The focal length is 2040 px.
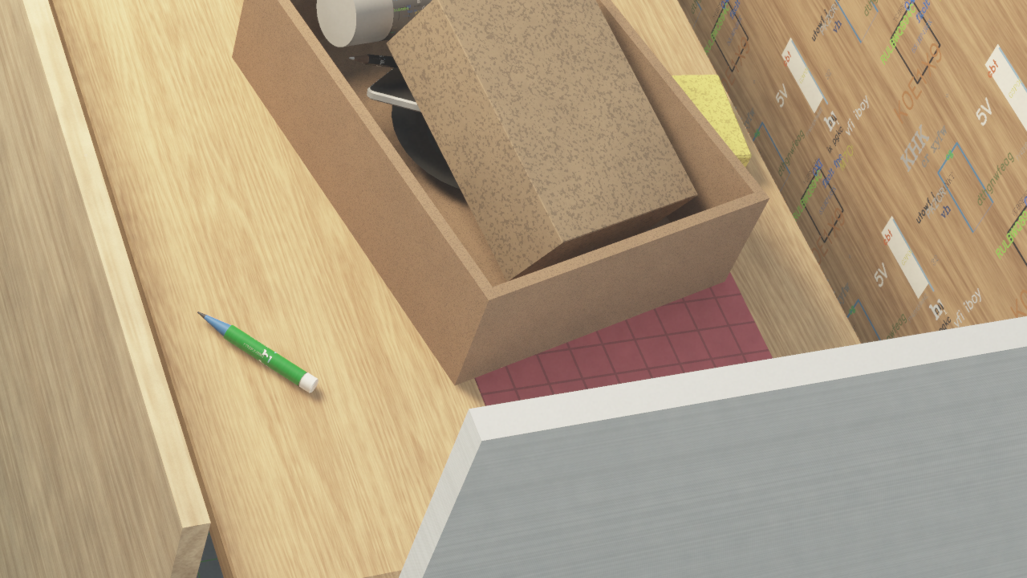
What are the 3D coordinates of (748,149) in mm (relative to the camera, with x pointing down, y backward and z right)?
(-133, -1948, 225)

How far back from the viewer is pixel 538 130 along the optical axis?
1.736 m

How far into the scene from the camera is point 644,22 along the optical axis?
2.064m

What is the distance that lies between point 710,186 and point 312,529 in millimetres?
493

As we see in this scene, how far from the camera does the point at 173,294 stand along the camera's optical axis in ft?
5.601

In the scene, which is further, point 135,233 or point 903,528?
point 135,233

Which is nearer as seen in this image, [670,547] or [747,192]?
[670,547]

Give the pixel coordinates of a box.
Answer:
(540, 126)

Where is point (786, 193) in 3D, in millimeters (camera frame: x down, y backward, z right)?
(-122, -2599, 348)

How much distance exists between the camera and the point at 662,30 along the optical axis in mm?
2063

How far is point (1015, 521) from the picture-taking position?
55.42 inches

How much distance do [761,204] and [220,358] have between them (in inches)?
19.20

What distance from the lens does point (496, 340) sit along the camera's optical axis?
5.571 ft

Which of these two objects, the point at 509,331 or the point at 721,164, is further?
the point at 721,164

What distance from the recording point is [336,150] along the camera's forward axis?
1771 millimetres

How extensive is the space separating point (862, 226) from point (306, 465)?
3.370ft

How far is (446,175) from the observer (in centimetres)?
184.3

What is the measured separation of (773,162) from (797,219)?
0.087m
